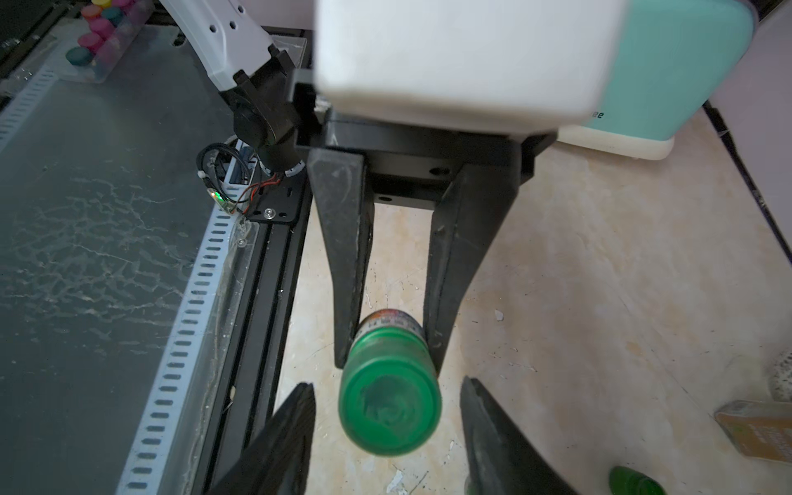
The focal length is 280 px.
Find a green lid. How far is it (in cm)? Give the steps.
Position in the image: (389, 394)
Endpoints: (338, 403), (437, 380)
Size in the image = √((437 − 338)² + (403 − 380)²) = 102 px
True size ≈ 3.2 cm
Distance from the camera = focal length × true size / size in the image = 280 × 3.2 / 102 = 8.8 cm
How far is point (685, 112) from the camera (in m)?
0.37
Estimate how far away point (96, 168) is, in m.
0.41
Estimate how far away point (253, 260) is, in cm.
36.9
